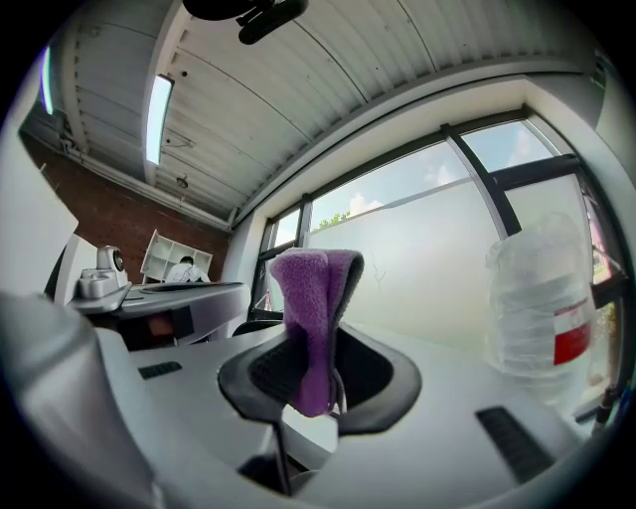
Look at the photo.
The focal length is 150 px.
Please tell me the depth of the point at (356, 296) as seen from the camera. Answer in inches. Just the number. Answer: 41.3
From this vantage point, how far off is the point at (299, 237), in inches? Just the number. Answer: 64.0
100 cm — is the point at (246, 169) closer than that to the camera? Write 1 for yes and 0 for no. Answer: 0
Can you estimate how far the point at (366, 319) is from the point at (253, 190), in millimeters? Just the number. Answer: 2339
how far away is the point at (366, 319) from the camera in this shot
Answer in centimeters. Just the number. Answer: 94.4
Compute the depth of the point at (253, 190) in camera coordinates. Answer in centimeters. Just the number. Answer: 217.2
